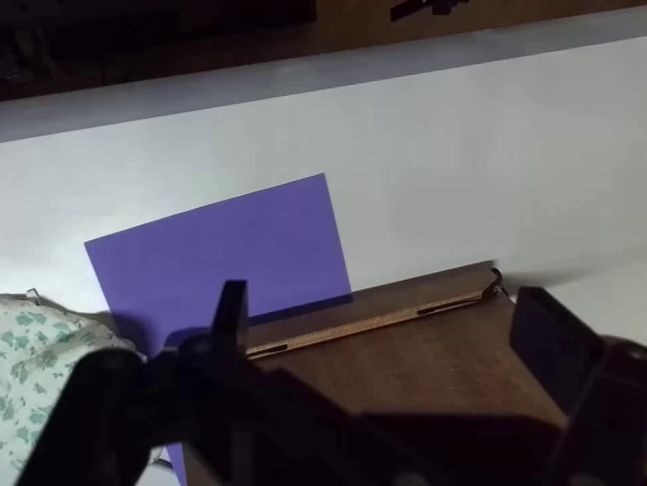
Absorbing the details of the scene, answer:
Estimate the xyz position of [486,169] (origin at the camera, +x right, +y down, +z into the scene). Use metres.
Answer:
(0.191, -0.086, 0.596)

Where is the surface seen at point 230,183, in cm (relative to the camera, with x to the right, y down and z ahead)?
(-9.6, -6.2, 50.7)

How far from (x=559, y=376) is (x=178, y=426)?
0.330 ft

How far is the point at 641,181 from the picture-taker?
0.672 m

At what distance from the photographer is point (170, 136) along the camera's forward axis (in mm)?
477

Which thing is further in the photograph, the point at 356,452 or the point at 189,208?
the point at 189,208

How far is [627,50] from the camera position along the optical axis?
612mm

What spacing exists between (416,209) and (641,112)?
0.318 meters

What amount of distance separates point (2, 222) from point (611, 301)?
2.474 feet

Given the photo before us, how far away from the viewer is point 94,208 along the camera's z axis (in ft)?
1.547

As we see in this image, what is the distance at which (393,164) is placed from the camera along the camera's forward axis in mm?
558

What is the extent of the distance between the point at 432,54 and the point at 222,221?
0.938 feet

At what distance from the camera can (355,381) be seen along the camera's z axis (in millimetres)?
507

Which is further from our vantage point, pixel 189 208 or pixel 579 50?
pixel 579 50

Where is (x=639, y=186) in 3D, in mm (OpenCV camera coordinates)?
(410, -73, 674)

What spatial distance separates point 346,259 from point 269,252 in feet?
0.302

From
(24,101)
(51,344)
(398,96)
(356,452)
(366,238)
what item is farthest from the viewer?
(366,238)

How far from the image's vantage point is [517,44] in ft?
1.855

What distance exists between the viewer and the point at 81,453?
3.12 inches

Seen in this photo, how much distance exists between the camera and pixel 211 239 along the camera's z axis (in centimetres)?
51.6

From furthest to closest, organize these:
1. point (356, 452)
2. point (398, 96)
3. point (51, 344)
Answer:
1. point (398, 96)
2. point (51, 344)
3. point (356, 452)

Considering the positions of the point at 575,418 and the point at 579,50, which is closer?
the point at 575,418

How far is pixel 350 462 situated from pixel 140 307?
1.581ft
